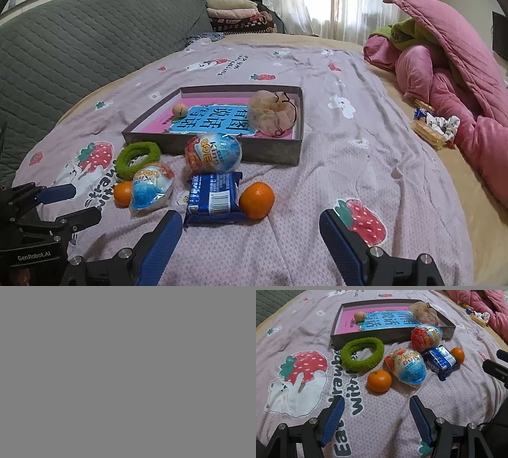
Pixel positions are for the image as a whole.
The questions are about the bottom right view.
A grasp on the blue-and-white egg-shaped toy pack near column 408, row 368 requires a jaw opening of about 5.0cm.
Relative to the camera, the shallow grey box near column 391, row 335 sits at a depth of 23.5cm.
